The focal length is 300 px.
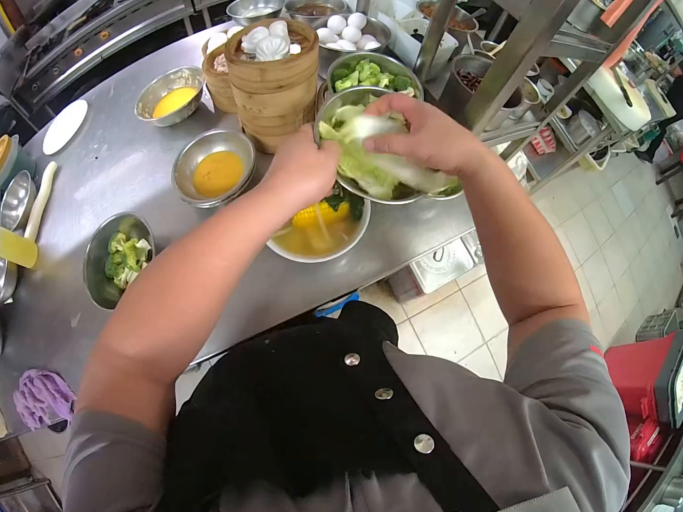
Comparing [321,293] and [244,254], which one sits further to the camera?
[321,293]

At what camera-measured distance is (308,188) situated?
0.957ft

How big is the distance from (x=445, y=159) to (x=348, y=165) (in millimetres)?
139

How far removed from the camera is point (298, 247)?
0.437m

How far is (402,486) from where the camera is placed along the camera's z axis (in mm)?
141

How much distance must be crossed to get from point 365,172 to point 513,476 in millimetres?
367

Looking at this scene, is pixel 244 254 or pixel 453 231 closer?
pixel 244 254

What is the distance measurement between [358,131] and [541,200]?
1664 mm

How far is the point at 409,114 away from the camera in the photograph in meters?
0.311

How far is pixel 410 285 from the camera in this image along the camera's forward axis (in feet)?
3.971

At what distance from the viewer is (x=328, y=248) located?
44.1 cm

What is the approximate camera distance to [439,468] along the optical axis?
149 mm

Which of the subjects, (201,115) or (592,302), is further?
(592,302)

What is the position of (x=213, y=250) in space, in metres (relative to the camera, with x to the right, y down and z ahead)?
(-0.110, -0.005, 0.242)

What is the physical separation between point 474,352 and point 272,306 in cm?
108.5

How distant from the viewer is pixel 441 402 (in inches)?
7.95

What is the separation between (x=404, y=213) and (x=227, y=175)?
0.336 m

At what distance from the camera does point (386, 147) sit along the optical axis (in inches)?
12.22

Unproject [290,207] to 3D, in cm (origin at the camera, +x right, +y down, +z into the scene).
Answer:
(-4.9, -4.7, 28.7)

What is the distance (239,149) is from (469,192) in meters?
0.395

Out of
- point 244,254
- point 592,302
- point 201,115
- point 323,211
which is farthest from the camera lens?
point 592,302

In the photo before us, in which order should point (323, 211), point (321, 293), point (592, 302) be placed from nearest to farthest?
1. point (323, 211)
2. point (321, 293)
3. point (592, 302)

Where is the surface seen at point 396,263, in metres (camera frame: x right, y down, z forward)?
(0.097, 0.013, 0.530)
